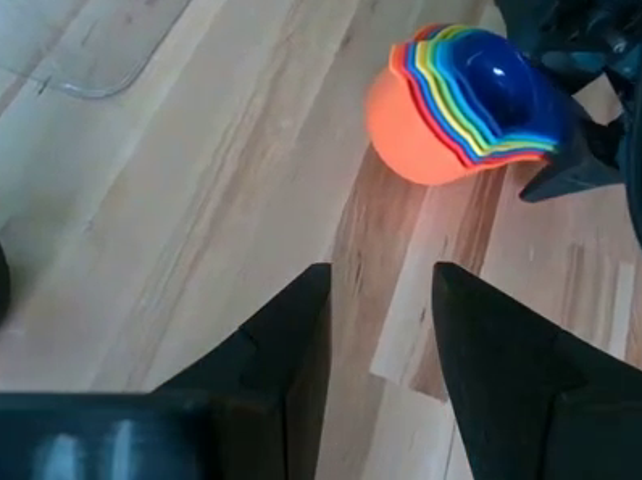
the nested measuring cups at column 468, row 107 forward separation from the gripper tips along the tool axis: 15.7 cm.
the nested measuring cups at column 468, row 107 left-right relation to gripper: Right.
